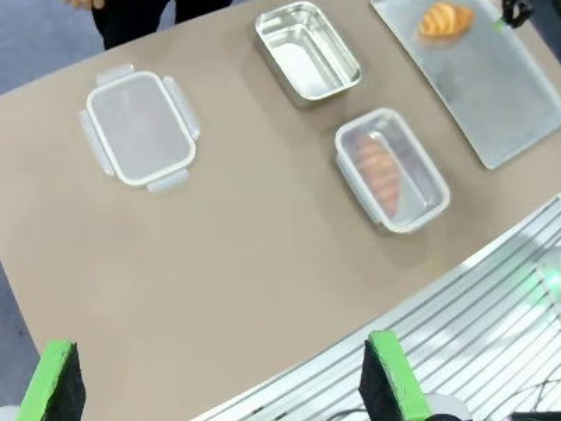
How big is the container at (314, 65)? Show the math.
Physical size ≈ 18.1 cm
Opposite edges: (281, 7), (332, 96)
Apparent size = √((332 − 281)² + (96 − 7)²) = 103 px
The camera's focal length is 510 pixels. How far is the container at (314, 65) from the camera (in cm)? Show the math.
Depth = focal length × physical size ÷ apparent size = 510 × 18.1 ÷ 103 = 89.6 cm
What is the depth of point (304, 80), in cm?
85.4
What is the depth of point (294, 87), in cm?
79.0
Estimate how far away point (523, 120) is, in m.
0.88
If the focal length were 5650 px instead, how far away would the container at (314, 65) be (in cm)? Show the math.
Depth = focal length × physical size ÷ apparent size = 5650 × 18.1 ÷ 103 = 992.9 cm
